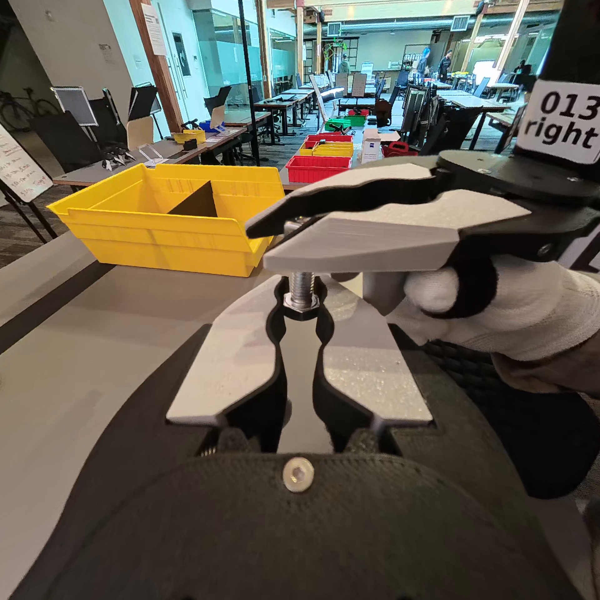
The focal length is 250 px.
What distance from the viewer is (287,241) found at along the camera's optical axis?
0.083m

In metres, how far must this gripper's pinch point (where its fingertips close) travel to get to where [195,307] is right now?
0.247

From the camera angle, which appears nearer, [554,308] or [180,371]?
[180,371]

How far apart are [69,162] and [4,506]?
120.65 inches

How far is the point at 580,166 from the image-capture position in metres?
0.121

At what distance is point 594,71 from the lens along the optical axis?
10.4cm

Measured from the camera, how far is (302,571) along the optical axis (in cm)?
3.8

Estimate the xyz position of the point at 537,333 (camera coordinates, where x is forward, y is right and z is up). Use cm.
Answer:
(15.1, 14.2, -2.0)

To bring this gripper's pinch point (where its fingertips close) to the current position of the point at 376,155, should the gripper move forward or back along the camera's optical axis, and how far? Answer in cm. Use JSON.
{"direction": "forward", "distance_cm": 153.4}

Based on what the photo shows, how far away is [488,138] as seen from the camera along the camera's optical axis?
458.7 centimetres

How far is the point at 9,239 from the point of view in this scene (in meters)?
2.788

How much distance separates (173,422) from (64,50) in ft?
27.183

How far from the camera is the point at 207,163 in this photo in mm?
3124

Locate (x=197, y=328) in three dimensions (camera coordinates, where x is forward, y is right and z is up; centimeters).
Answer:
(31.7, -13.0, -3.6)

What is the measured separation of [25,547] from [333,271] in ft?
0.932

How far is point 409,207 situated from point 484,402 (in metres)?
0.221

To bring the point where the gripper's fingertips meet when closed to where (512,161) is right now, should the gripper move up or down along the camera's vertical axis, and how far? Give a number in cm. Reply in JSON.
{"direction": "up", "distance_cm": 6.3}

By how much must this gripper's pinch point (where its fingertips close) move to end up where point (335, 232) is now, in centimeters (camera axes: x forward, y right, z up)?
(-6.1, 1.1, 1.1)

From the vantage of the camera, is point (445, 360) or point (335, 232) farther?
point (445, 360)

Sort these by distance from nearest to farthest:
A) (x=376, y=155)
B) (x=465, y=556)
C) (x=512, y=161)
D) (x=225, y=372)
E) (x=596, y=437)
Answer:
(x=465, y=556) < (x=225, y=372) < (x=512, y=161) < (x=596, y=437) < (x=376, y=155)

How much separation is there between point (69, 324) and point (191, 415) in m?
0.378

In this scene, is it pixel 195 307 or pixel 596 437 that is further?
pixel 195 307

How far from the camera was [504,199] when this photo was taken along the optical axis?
11.0 cm

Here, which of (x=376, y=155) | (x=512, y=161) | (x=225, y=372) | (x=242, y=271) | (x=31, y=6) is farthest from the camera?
(x=31, y=6)

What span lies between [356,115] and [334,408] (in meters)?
4.248

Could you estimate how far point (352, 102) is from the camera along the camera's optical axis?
463.8 centimetres

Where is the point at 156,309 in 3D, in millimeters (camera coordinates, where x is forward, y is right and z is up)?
(343, -196, -13)
